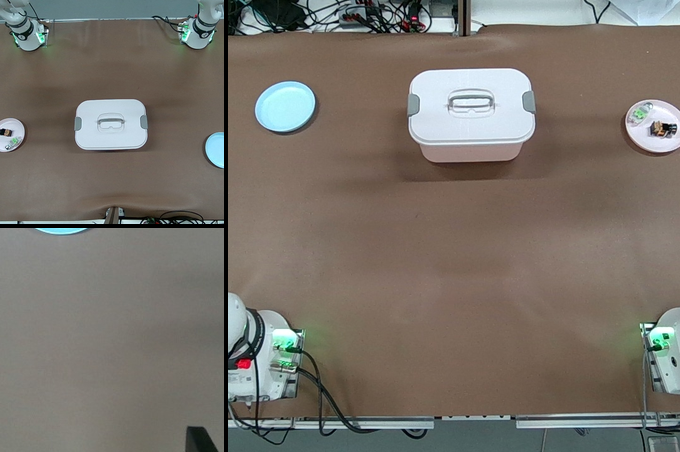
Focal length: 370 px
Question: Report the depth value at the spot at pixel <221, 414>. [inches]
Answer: 26.0 inches

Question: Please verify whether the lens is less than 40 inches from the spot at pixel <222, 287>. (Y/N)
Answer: Y

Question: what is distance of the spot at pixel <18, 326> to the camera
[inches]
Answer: 24.3 inches

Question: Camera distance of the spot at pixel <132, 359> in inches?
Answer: 24.9 inches

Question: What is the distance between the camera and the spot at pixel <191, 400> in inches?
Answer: 25.7 inches

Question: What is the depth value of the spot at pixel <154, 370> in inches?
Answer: 25.1 inches

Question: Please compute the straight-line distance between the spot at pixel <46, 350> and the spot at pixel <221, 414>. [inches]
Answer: 12.9 inches

